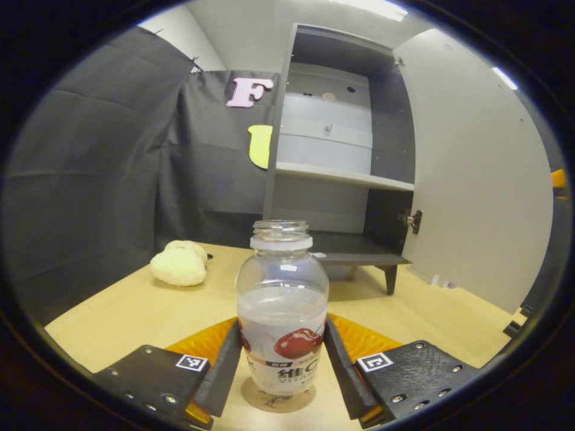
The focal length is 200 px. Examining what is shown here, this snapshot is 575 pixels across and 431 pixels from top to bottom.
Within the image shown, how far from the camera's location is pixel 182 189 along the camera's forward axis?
0.252 m

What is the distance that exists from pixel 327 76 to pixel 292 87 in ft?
0.183

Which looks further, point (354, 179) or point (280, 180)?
point (280, 180)

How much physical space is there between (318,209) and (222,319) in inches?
5.62

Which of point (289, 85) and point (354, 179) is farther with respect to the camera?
point (289, 85)

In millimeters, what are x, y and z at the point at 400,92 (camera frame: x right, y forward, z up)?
(112, 124, 136)

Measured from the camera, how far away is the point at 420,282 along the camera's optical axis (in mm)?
160

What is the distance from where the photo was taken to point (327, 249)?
0.451 feet

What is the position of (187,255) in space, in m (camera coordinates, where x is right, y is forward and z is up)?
(-0.074, 0.125, -0.033)

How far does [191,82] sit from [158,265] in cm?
41.4

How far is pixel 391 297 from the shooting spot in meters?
0.135

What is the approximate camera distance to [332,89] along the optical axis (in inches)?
7.19

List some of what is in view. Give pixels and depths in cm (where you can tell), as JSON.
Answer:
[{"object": "cherry label", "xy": [298, 343]}, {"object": "tall grey cabinet", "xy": [336, 149], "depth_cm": 18.7}, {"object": "round brown coaster", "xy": [280, 400]}, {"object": "pale wooden table", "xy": [136, 312], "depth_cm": 7.7}, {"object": "cream plush toy", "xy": [179, 267], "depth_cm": 11.6}]

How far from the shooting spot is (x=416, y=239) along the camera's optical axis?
110 millimetres

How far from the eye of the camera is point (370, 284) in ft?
0.524

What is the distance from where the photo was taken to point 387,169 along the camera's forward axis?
0.161 m

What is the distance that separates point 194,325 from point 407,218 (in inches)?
6.43

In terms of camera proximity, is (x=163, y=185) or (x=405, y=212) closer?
(x=405, y=212)
